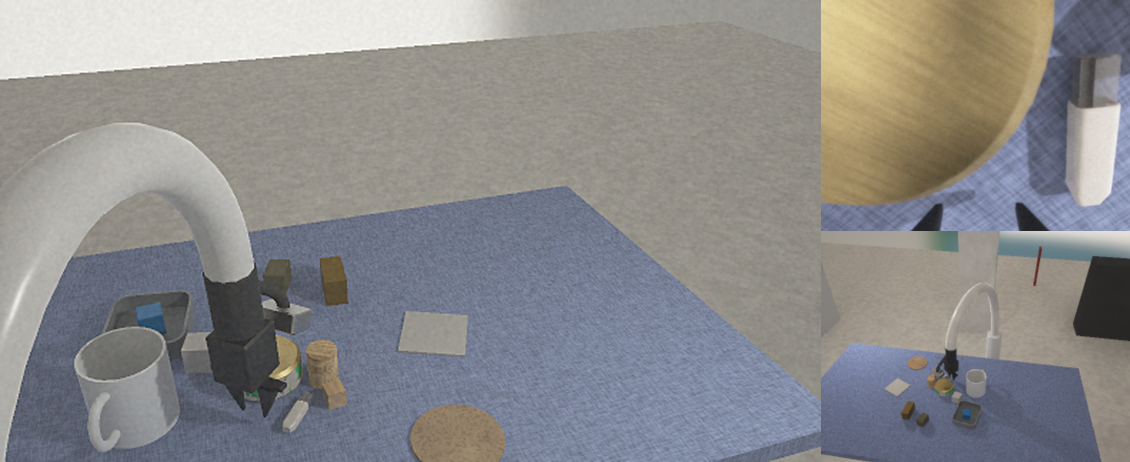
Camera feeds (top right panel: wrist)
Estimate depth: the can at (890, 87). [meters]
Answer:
About 0.05 metres.
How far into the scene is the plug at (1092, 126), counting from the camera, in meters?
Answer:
About 0.08 metres.
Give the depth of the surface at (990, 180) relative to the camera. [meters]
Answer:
About 0.10 metres.
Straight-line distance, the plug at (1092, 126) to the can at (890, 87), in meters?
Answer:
About 0.06 metres.
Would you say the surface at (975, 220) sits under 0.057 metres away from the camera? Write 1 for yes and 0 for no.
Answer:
0
